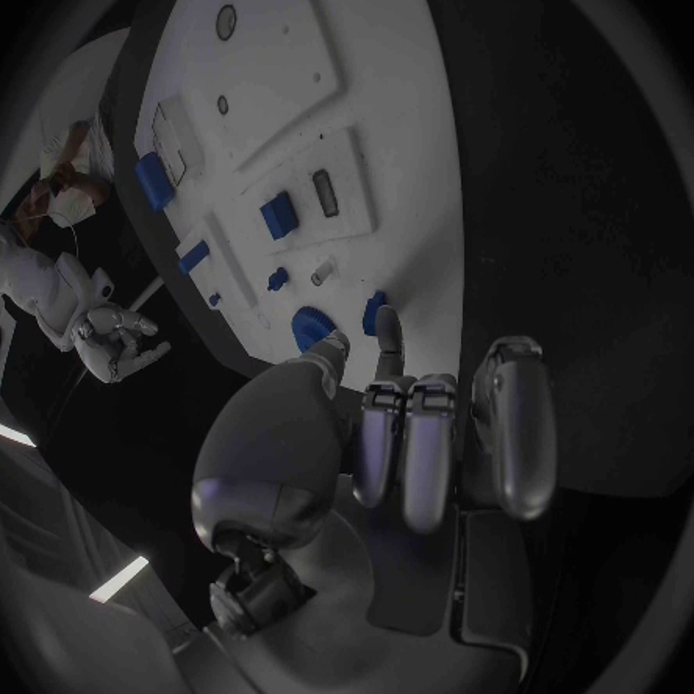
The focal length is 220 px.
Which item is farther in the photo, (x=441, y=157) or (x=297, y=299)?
(x=297, y=299)

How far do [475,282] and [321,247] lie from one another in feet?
0.370

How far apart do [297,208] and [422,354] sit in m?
0.132

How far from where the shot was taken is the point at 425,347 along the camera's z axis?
0.166m

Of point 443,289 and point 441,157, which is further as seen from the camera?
point 443,289

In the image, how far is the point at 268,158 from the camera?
12.7 cm

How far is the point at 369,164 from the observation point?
10.3 cm

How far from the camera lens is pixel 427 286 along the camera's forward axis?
0.434 ft

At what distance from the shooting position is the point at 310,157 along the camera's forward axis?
106 mm

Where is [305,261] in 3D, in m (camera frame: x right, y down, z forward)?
(-0.036, -0.059, 0.177)

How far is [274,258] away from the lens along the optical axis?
194mm

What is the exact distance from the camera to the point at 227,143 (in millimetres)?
120

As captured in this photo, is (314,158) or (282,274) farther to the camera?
(282,274)

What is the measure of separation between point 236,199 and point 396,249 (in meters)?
0.142

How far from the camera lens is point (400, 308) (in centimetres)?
15.6

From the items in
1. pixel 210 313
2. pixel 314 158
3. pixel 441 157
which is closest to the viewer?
pixel 441 157

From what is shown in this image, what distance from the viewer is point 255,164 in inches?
5.28

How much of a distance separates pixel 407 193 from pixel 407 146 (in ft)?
0.069

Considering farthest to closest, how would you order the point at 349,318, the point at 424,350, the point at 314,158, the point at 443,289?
the point at 349,318 > the point at 424,350 > the point at 443,289 > the point at 314,158

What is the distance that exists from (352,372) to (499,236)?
0.618 feet

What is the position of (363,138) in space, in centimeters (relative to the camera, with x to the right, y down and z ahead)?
(0.9, -9.0, 9.4)

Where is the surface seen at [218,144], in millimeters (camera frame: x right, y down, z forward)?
(-111, -141, 133)

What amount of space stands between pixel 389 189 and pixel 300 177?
5.6 cm
